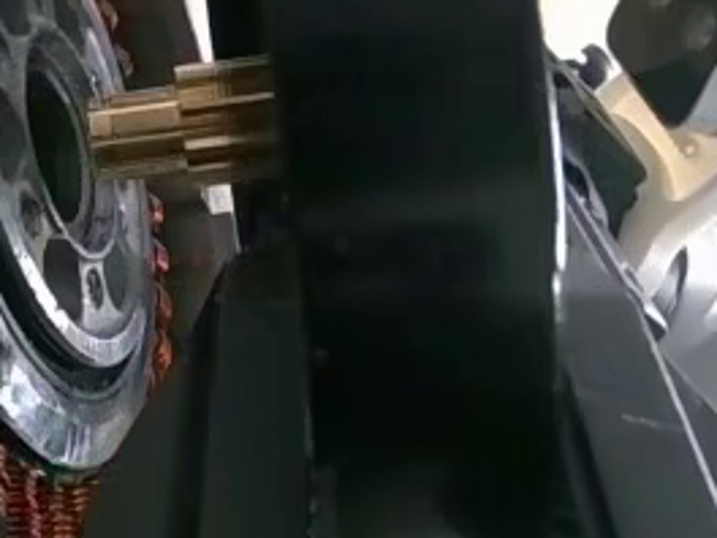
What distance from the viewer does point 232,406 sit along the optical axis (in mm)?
68

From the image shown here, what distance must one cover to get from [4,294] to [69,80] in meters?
0.04

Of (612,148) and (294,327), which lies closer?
(294,327)

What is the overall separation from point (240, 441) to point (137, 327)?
0.255 ft

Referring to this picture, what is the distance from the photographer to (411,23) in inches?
2.53

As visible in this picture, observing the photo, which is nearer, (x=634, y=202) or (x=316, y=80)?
(x=316, y=80)

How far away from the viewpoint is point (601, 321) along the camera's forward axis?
0.251 feet

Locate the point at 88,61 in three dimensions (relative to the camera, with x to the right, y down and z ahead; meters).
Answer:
(-0.037, -0.028, 0.143)

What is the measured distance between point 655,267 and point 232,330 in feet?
0.58

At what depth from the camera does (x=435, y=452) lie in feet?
0.24

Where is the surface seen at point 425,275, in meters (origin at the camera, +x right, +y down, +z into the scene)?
(0.004, 0.000, 0.066)

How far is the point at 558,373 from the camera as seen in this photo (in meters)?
0.07

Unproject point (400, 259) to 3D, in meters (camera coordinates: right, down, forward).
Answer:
(0.003, -0.001, 0.066)

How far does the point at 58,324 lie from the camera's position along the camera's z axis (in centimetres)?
11.6

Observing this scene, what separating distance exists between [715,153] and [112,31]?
0.418 feet

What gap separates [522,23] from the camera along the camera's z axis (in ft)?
0.21

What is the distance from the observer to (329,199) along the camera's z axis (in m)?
0.07

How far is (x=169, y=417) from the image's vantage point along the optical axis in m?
0.07

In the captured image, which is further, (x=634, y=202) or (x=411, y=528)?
(x=634, y=202)
